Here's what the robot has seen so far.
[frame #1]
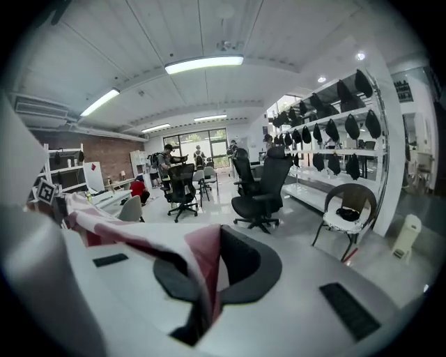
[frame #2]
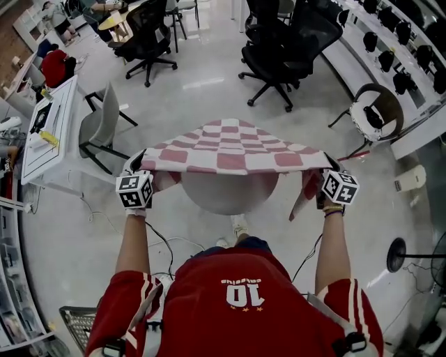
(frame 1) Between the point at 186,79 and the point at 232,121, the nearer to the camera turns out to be the point at 186,79.
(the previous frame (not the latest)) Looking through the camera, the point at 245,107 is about 3.4 m away.
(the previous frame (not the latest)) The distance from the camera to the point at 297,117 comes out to 1.6 m.
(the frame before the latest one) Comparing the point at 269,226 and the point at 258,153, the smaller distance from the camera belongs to the point at 269,226.
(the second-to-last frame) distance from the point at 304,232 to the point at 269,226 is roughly 0.5 m
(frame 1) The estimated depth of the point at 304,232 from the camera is 1.1 m.
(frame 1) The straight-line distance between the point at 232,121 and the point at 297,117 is 3.5 m.
